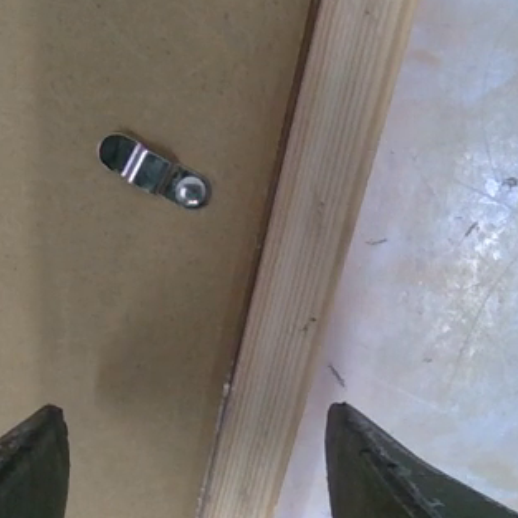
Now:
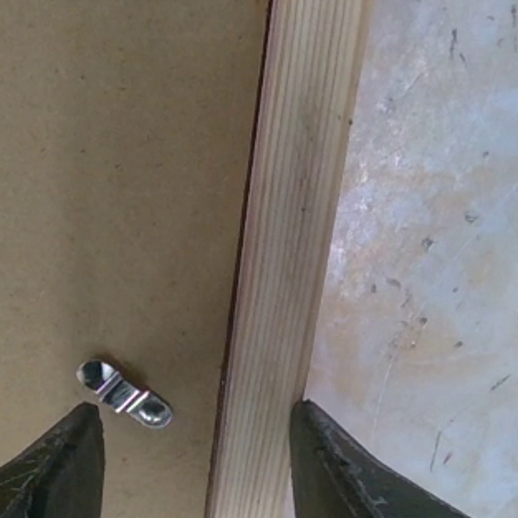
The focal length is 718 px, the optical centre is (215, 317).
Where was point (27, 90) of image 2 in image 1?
out of view
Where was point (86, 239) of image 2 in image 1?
out of view
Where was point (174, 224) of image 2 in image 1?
out of view
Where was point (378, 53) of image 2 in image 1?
out of view
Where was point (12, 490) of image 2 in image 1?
on the gripper
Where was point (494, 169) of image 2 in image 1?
out of view
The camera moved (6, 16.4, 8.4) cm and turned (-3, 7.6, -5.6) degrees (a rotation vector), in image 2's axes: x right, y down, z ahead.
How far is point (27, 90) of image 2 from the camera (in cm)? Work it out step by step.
Match in image 1: out of view, so can't triangulate
Depth by eye ~ 13.3 cm
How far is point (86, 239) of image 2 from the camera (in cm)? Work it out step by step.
Match in image 1: out of view, so can't triangulate
Depth by eye ~ 14.4 cm
